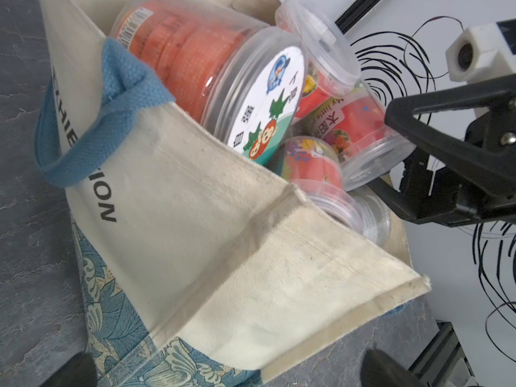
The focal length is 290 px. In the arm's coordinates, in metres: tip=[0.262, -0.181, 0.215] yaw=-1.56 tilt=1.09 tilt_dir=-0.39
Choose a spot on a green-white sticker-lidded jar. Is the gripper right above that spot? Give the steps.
Green-white sticker-lidded jar: pixel (263, 108)
Going straight down, the gripper lands at: (76, 364)
Gap right in the picture ≈ 0.019 m
Gap up in the picture ≈ 0.107 m
Picture right, in the arm's axes = (cos(yaw), sin(yaw)) = (cos(-1.56), sin(-1.56)) = (0.011, -1.000)
Picture up, in the arm's axes = (-sin(yaw), cos(yaw)) = (1.000, 0.011)
Move = gap right * picture right + gap up * picture up = 0.019 * (0.011, -1.000) + 0.107 * (1.000, 0.011) = (0.107, -0.018) m
New position = tip + move = (0.262, -0.181) + (0.107, -0.018) = (0.369, -0.199) m
Length of the move = sqrt(0.107^2 + (-0.018)^2) = 0.109 m
Lined up (within 0.02 m)? 0.109 >= 0.02, so no
